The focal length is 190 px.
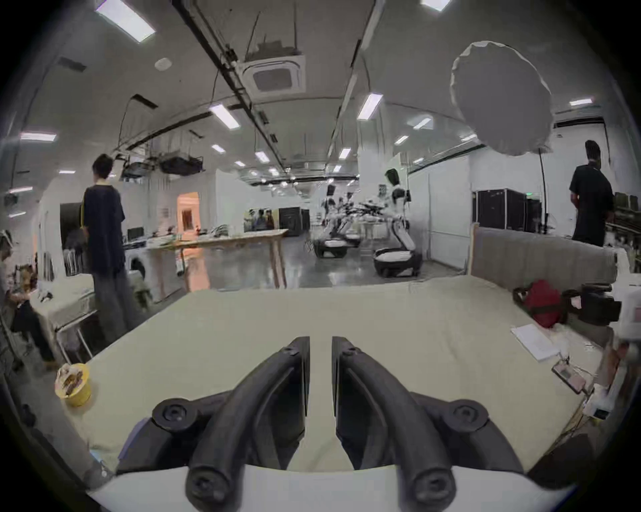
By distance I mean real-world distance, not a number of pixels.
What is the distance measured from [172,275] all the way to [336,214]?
10.470 ft

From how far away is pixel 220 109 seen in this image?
282.8 cm

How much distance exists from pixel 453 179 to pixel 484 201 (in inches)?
68.25

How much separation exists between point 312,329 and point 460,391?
1.811 ft

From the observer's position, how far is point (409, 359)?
0.48 m

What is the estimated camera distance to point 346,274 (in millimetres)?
2967

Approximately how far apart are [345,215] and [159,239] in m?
3.33

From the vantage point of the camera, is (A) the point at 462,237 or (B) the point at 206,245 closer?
(B) the point at 206,245

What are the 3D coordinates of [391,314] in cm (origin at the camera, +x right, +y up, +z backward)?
(30.9, -25.1, -76.8)

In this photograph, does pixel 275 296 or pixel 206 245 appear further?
pixel 206 245

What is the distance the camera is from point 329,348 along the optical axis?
578 millimetres

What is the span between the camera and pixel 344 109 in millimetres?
4478

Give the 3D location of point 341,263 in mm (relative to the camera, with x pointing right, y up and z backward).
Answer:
(399, -135, -3613)

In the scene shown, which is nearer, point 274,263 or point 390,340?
point 390,340

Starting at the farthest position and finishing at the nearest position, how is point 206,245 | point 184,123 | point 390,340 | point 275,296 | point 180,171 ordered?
point 180,171 → point 184,123 → point 206,245 → point 275,296 → point 390,340

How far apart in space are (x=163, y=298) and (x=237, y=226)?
1515 mm

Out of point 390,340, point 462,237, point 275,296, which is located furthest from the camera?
point 462,237

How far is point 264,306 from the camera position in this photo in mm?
918

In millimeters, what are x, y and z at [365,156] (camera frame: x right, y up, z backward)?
(1454, 3294, -5541)

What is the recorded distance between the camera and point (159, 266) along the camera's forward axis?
6.175ft

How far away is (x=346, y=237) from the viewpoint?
491.9 centimetres

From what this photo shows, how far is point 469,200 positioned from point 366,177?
4026 mm

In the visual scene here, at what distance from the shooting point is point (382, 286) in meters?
1.11
